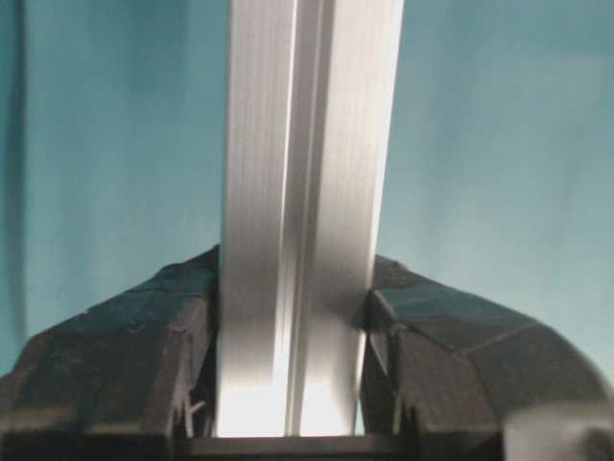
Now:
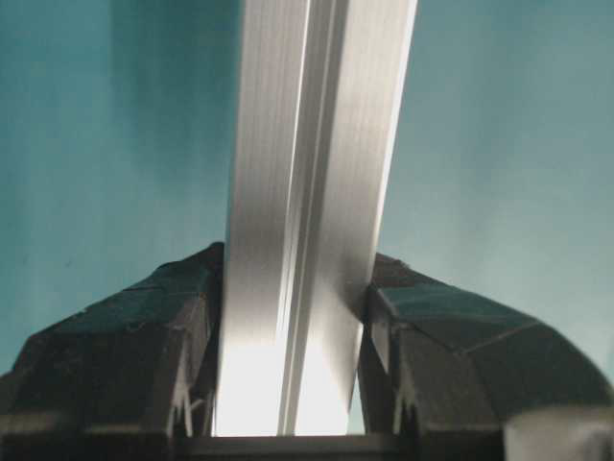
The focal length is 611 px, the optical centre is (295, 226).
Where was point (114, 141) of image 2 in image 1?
[175, 147]
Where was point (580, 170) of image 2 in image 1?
[505, 162]
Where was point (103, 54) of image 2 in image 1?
[169, 86]
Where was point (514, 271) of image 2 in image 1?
[464, 239]
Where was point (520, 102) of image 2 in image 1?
[457, 115]
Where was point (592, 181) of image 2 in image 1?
[514, 170]
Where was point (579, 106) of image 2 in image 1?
[500, 116]
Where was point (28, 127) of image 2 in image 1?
[115, 138]
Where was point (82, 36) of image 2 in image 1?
[155, 74]
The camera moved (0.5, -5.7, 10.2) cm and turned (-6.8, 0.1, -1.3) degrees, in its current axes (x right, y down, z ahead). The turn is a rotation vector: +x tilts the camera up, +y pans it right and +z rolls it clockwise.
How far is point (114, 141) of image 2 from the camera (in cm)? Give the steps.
In image 1: (175, 147)
Lens distortion: small
With the camera's turn undone = (175, 147) rotated by (6.8, -0.1, 1.3) degrees = (174, 69)
Parallax in y = 69 − 141 = -72 px
Pixels from centre = 69 − 226 = -157 px
Depth = (focal length × move down − pixels from centre × move ahead) ÷ parallax = (611 × (-5.7) − (-157) × 10.2) ÷ (-72) = (-3482.7 − (-1601.4)) ÷ (-72) = -1881.3 ÷ (-72) = 26.1 cm
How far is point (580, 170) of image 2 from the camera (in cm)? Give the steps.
In image 1: (505, 162)
Lens distortion: small
With the camera's turn undone = (505, 162) rotated by (6.8, -0.1, 1.3) degrees = (510, 92)
Parallax in y = 92 − 170 = -78 px
Pixels from centre = 92 − 226 = -134 px
Depth = (focal length × move down − pixels from centre × move ahead) ÷ parallax = (611 × (-5.7) − (-134) × 10.2) ÷ (-78) = (-3482.7 − (-1366.8)) ÷ (-78) = -2115.9 ÷ (-78) = 27.1 cm
